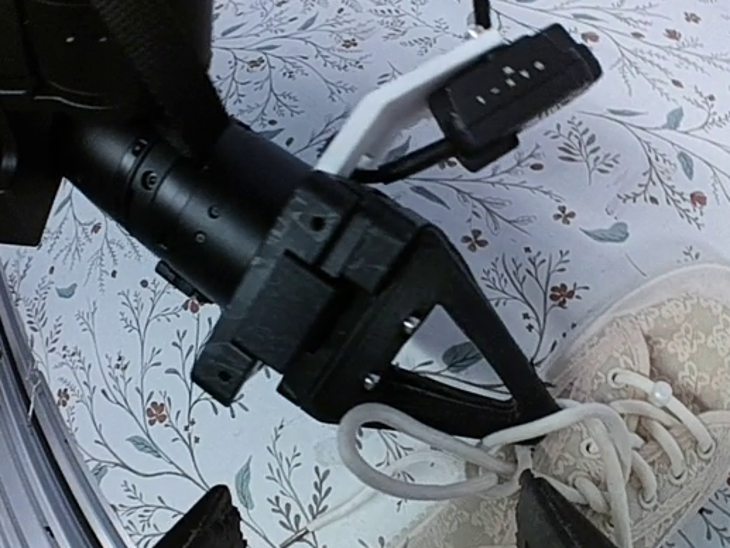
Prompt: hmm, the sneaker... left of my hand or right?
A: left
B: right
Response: B: right

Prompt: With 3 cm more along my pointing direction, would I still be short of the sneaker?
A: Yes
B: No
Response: A: Yes

